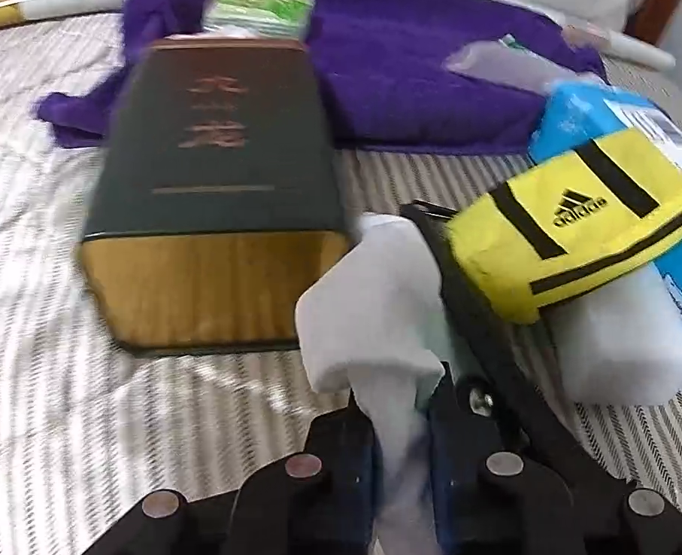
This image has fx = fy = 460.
Input: How far is the point at <668, 416> from me, looking through this camera?
Output: 16.5 cm.
Input: How far do you reckon the dark green box seen at <216, 195> is from the white glove seen at <385, 315>?
Output: 5.5 cm.
Input: Is the white glove seen at <385, 315> less than 9 cm out from the lens? (Y/N)
Output: N.
